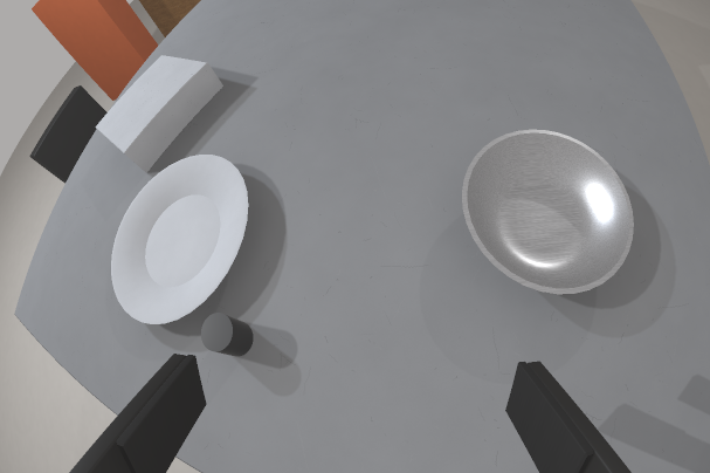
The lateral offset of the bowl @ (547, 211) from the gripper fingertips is 11.9 cm right.
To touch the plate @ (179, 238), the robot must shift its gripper 14.4 cm left, 0.4 cm up and 17.4 cm forward.
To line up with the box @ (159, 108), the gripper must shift left.
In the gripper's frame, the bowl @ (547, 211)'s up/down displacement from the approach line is 3.1 cm up.
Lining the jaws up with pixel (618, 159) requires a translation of 19.3 cm right and 7.1 cm up.
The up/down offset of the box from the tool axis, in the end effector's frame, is 12.3 cm up.
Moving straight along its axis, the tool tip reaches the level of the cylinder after 9.9 cm.
